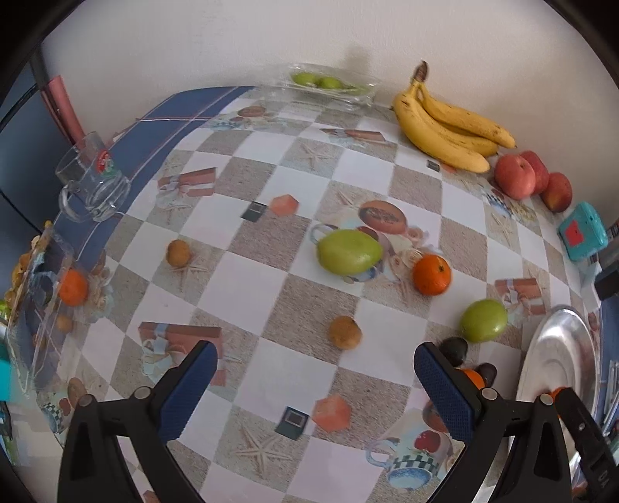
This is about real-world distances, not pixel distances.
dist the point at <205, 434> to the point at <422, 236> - 279 mm
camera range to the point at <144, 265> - 212 mm
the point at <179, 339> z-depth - 182 mm
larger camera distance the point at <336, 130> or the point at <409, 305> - the point at <336, 130>
